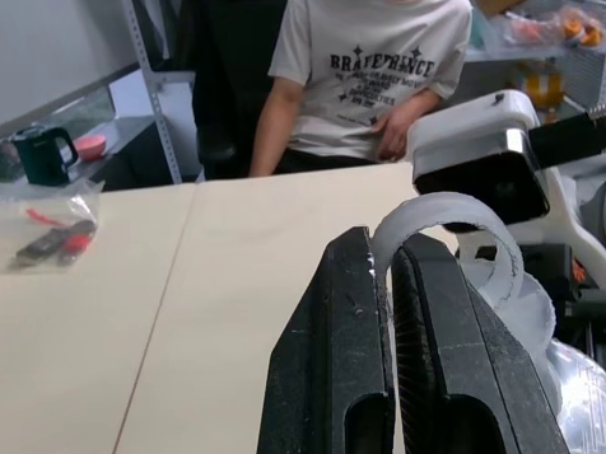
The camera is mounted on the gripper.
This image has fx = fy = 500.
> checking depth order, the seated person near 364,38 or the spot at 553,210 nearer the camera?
The spot at 553,210
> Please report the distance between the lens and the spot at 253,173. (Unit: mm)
1127 millimetres
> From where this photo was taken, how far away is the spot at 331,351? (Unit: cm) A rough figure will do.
7 centimetres
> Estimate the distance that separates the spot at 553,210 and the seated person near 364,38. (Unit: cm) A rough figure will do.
97 centimetres
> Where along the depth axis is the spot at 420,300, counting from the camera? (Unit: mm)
74 millimetres
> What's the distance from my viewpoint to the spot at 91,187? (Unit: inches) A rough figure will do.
26 inches
